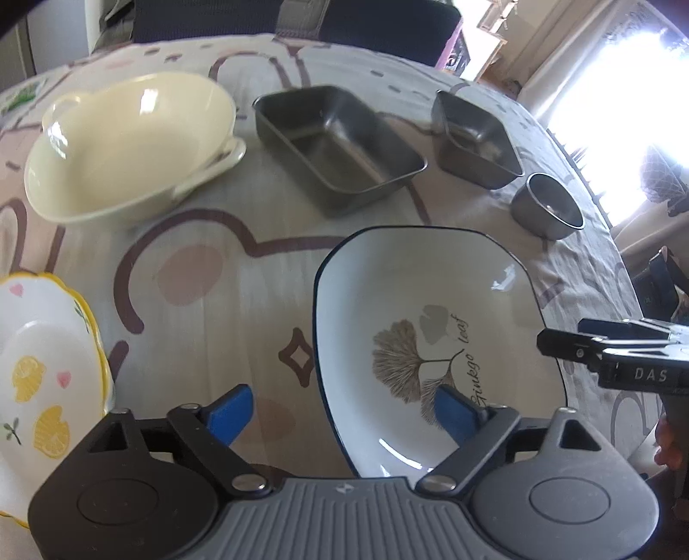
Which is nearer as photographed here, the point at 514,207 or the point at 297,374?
the point at 297,374

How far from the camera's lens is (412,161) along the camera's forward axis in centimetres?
24.9

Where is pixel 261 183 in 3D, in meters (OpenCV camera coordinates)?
(-0.067, -0.107, 0.241)

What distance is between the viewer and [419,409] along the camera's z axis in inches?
8.07

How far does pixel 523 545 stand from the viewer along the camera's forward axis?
0.124 feet

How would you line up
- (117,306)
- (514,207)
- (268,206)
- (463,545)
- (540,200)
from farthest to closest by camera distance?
(540,200)
(514,207)
(268,206)
(117,306)
(463,545)

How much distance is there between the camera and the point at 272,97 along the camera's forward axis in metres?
0.22

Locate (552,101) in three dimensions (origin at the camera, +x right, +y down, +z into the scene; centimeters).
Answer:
(170.7, -173.9, 176.9)

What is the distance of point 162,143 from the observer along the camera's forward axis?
229 mm

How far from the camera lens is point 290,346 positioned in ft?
0.66

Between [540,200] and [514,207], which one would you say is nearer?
[514,207]

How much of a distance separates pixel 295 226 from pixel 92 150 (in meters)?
0.22

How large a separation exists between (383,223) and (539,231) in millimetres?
205

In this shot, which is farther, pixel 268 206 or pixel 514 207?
pixel 514 207

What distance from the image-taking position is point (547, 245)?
0.33 meters

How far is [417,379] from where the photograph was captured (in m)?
0.21

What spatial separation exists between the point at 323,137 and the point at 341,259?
0.567 ft

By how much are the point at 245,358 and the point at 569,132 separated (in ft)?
10.15

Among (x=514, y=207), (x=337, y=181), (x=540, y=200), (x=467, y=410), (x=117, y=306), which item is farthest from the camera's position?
(x=540, y=200)

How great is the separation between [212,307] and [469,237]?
190 mm

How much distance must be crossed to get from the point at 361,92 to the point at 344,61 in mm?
97

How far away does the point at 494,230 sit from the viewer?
0.30m

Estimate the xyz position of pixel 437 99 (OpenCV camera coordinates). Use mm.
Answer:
(112, -256, 308)
